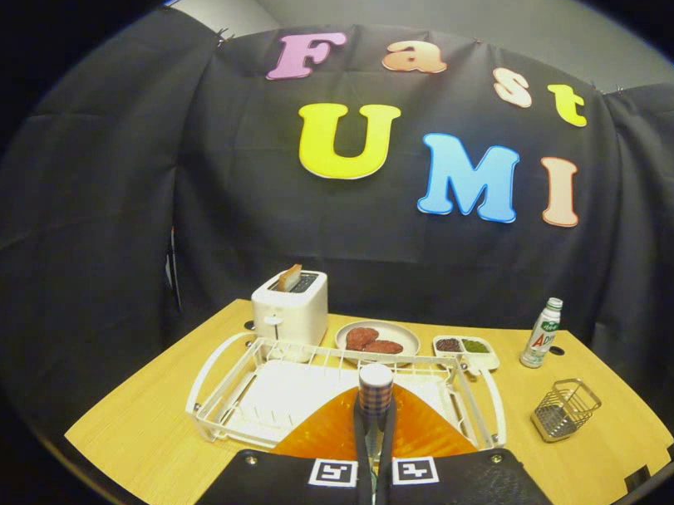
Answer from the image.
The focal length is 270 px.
From the viewpoint of this photo, point (270, 361) is 0.485 m away.
Of point (384, 279) and the orange plate near (337, 431), the one nearer the lens is the orange plate near (337, 431).
Point (266, 409) appears at a camera distance of 0.354 m.
Looking at point (471, 175) and the spoon near (375, 394), the one further back is point (471, 175).
The distance between the camera and point (220, 384) comes out to 0.328 m.
From the viewpoint of this photo, point (393, 129) is 0.779 m away.
From the viewpoint of this photo, point (392, 247) is 0.817 m away.
